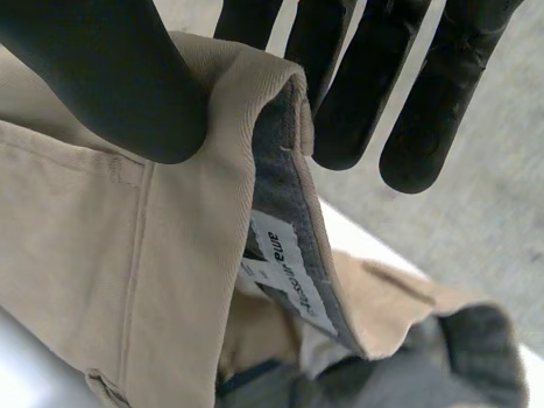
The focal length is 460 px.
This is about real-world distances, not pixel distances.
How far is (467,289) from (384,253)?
4.81 inches

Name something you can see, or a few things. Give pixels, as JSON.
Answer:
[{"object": "waistband", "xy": [251, 136]}, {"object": "white label", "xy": [284, 271]}]

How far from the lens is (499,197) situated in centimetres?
60.5

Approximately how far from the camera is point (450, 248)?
25.13 inches

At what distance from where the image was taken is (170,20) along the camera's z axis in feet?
2.47

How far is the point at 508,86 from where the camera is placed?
58.0cm

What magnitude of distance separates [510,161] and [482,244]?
4.56 inches

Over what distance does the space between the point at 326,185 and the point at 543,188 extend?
0.29 m

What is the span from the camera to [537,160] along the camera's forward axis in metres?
0.58

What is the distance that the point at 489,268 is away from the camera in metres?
0.62

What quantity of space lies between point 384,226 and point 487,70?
0.25 m

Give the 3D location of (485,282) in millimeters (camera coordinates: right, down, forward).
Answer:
(289, 106, 628)

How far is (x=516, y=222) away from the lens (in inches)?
23.70

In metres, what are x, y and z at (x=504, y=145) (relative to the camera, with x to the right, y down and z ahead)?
(0.302, -0.077, 0.592)

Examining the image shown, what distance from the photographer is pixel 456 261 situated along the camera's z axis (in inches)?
25.12
